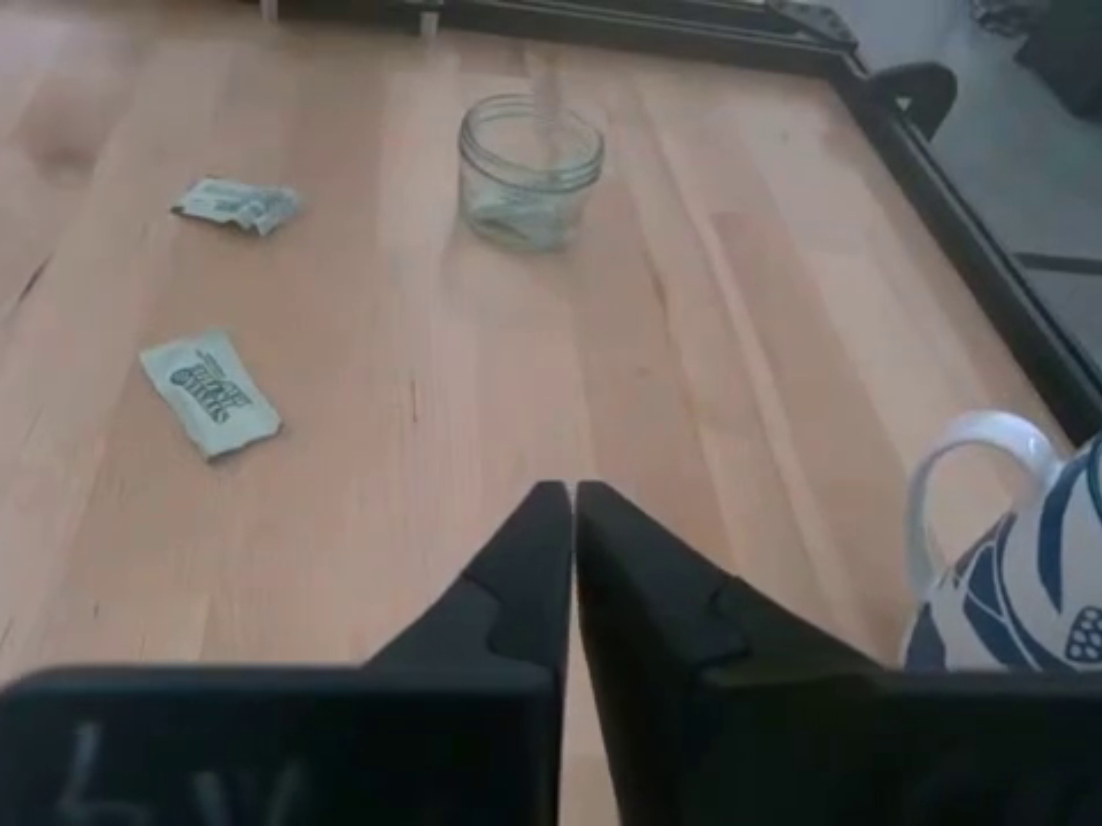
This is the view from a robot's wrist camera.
(1) To get to the light green Stevia packet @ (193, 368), does the mug need to travel up or down in the frame?
Solution: Up.
(2) Suppose the mug doesn't move. Would the light green Stevia packet have to travel farther from the camera or closer to the camera to reach it?
Solution: Closer.
(3) Is the light green Stevia packet narrow enough to go between the gripper's fingers at their full opening of 3 in?
Solution: Yes.
(4) To end up at the mug, should the light green Stevia packet be nudged left or right?
Solution: Right.
